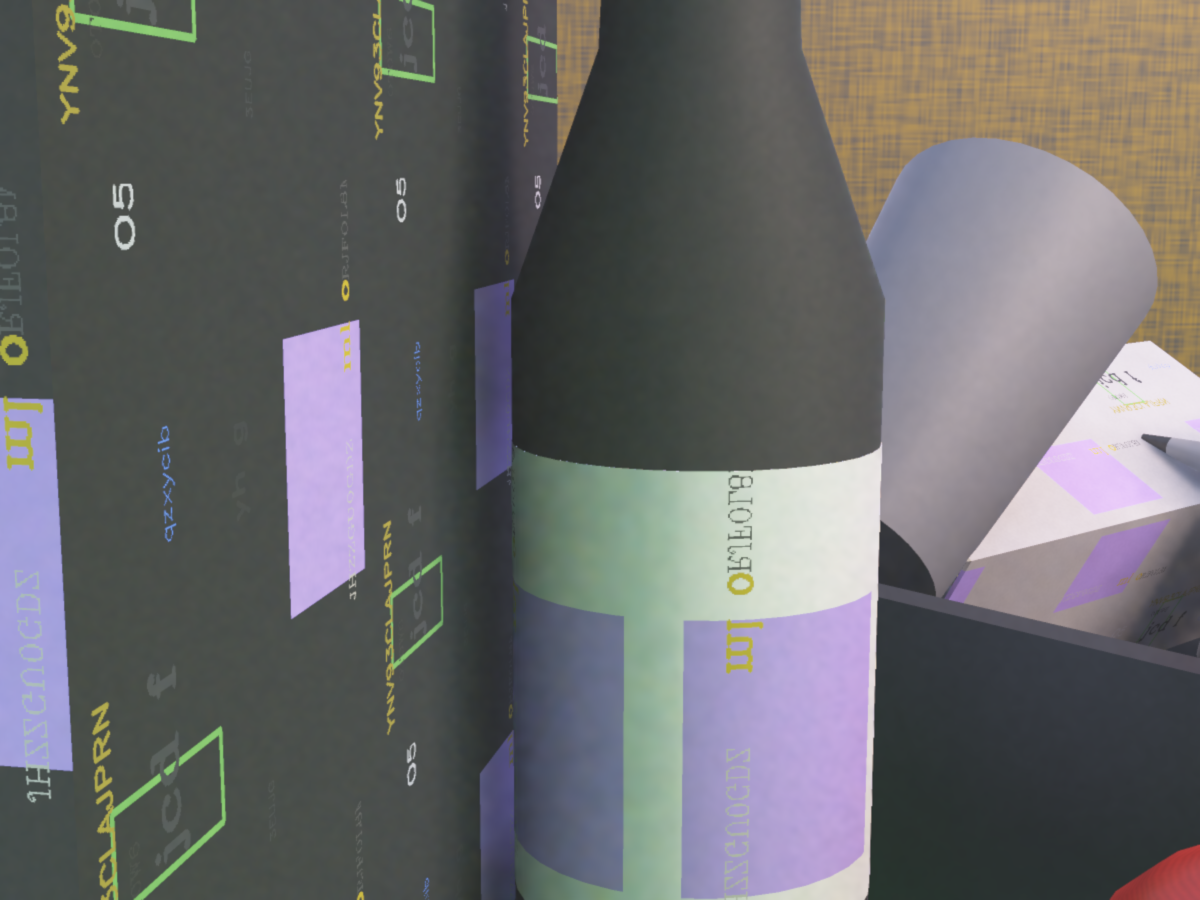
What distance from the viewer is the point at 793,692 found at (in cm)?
25.5

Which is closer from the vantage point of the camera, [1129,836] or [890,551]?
[1129,836]

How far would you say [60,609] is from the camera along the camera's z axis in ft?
0.48

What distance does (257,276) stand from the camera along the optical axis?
0.18 m

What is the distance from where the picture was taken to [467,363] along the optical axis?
26.9 centimetres

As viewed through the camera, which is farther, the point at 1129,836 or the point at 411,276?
the point at 1129,836

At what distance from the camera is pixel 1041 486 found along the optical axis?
459 mm

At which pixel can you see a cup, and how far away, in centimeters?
(990, 336), 41.0 centimeters

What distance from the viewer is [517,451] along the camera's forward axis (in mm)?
267

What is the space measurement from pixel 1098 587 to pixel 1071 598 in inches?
0.49

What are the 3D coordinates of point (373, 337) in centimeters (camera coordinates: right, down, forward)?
(-3.0, -1.5, 22.4)

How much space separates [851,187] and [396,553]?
620 millimetres

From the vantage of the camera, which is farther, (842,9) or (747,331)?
(842,9)

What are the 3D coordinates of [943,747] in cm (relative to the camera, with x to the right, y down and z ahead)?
(6.6, 5.7, 32.5)

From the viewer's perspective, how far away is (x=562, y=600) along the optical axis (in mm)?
258

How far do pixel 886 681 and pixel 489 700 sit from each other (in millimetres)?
88

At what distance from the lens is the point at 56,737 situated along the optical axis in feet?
0.48

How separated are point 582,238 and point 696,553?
0.05 meters
